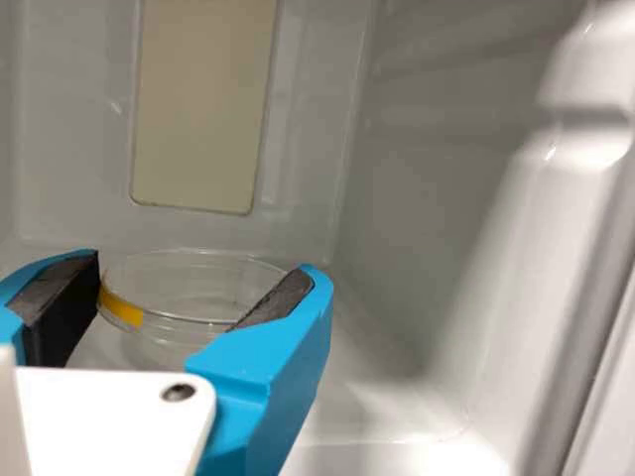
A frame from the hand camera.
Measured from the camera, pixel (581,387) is 6.2 in away.
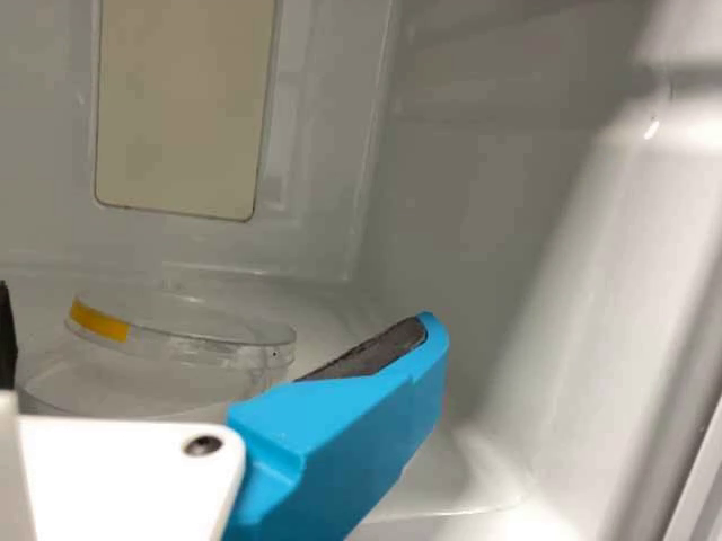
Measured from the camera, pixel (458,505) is 6.6 in away.
